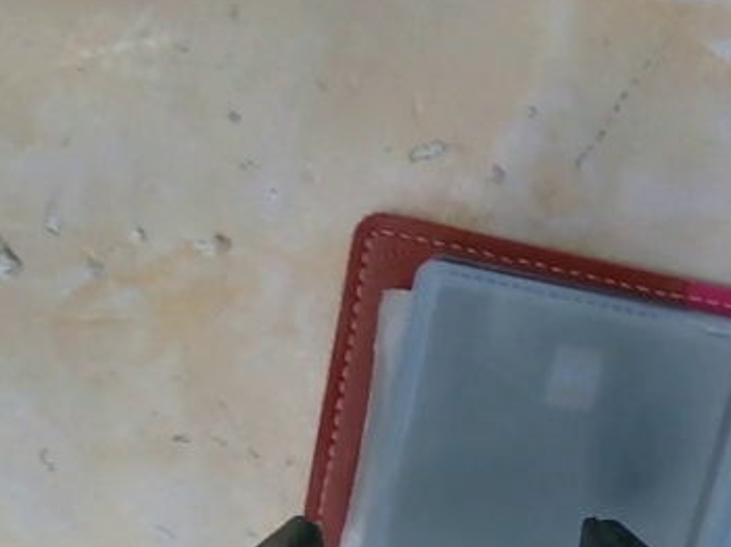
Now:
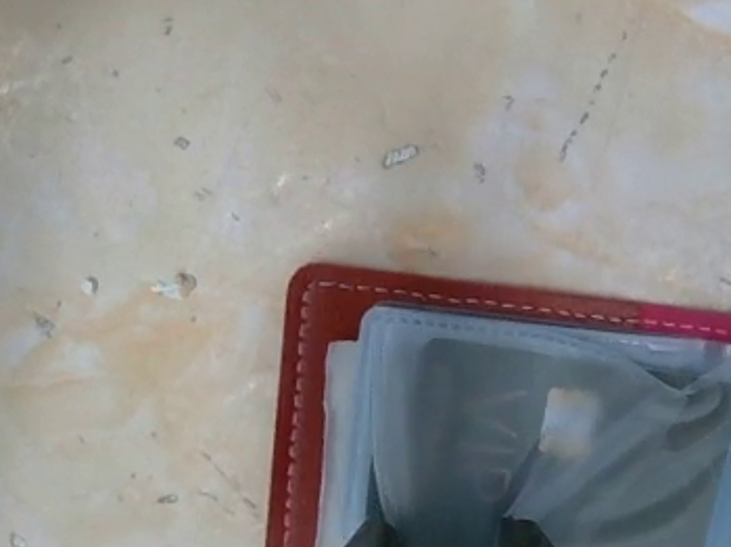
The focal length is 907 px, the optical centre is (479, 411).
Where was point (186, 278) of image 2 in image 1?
[223, 240]
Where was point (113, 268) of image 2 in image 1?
[161, 222]
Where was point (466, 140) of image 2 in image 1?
[489, 144]
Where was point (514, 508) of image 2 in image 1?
moved
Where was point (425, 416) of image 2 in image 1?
moved
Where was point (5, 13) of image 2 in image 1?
out of view
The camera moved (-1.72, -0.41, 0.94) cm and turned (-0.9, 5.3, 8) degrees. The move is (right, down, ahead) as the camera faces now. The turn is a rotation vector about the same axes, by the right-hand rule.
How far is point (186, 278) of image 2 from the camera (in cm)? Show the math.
In image 1: (223, 240)
Lens distortion: small
With the camera's turn undone = (223, 240) rotated by (0.9, -5.3, -8) degrees = (106, 264)
Disparity in x = 106 − 186 = -80 px
Pixels from centre = 106 − 479 = -373 px
Depth = (focal length × move right − pixels from centre × move ahead) / disparity = (907 × (-1.72) − (-373) × 0.94) / (-80) = (-1560.04 − (-350.62)) / (-80) = -1209.42 / (-80) = 15.1 cm
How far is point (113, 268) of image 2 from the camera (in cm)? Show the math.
In image 1: (161, 222)
Lens distortion: small
With the camera's turn undone = (161, 222) rotated by (0.9, -5.3, -8) degrees = (37, 254)
Disparity in x = 37 − 113 = -76 px
Pixels from centre = 37 − 479 = -442 px
Depth = (focal length × move right − pixels from centre × move ahead) / disparity = (907 × (-1.72) − (-442) × 0.94) / (-76) = (-1560.04 − (-415.48)) / (-76) = -1144.56 / (-76) = 15.1 cm
